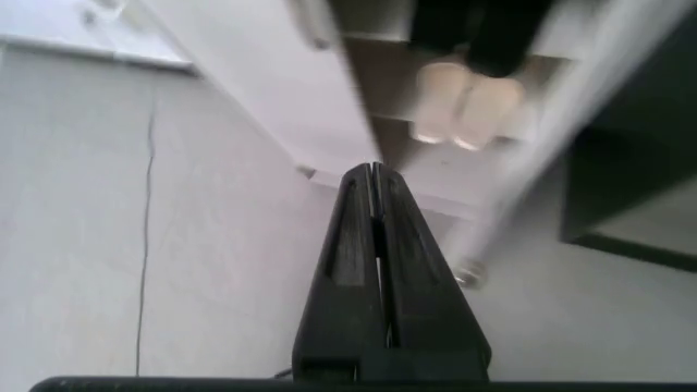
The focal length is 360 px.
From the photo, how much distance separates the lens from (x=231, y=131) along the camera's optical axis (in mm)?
1277

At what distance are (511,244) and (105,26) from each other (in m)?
1.313

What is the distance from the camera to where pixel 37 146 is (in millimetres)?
1521

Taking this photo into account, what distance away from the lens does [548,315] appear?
0.896 meters

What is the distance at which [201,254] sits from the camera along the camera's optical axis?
1.178m

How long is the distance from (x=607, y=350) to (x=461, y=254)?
41.0 centimetres

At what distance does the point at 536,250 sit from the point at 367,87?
0.636 m

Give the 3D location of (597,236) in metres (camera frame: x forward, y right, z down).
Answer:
(0.795, 0.586, 0.103)

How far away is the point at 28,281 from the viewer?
134.8 cm

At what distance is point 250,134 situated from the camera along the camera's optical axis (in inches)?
49.26

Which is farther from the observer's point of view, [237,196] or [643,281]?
[237,196]

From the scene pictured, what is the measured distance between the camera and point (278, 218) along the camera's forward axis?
1.142 m

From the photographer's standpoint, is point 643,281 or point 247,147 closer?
point 643,281

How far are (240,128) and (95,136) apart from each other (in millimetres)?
677

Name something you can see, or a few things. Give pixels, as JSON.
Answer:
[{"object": "cream slippers", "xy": [463, 104]}]

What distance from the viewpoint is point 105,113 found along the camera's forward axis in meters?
1.468

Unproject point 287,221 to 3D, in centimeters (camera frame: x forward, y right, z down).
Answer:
(113.0, -17.5, 9.3)
